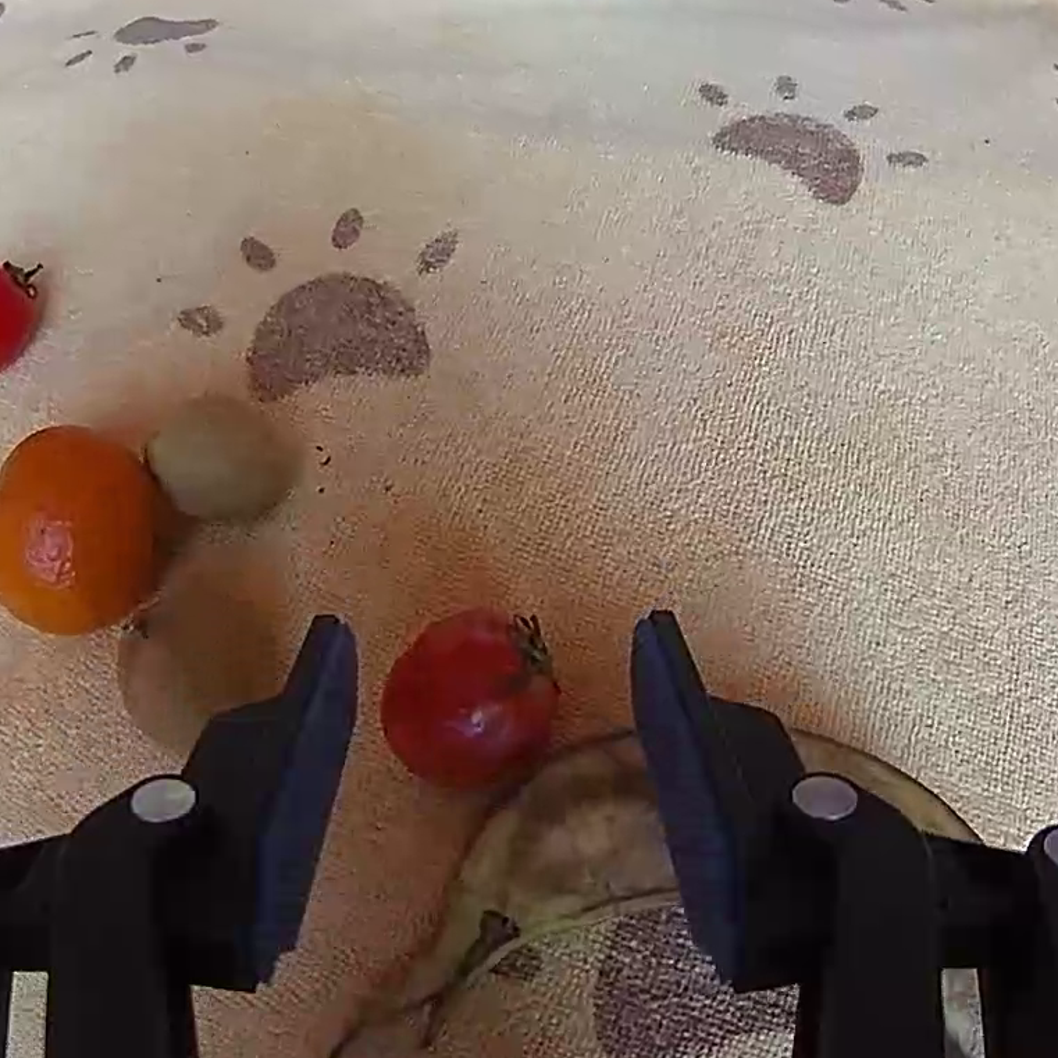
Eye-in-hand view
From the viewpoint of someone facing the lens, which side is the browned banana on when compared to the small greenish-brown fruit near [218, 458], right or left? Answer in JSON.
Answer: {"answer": "left"}
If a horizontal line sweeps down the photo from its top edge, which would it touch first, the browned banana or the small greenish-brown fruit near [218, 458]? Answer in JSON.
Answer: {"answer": "the small greenish-brown fruit"}
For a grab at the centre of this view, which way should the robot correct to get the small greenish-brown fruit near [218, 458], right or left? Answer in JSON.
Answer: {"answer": "left"}
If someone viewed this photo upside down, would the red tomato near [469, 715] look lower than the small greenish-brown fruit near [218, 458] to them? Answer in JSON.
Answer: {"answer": "no"}
